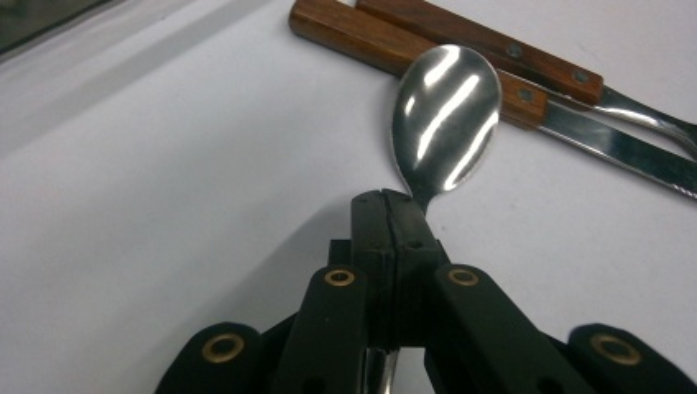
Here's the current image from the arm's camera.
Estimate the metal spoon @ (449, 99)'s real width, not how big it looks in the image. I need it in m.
0.033 metres
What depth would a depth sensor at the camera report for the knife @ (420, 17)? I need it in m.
0.130 metres
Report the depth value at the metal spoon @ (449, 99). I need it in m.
0.107 metres
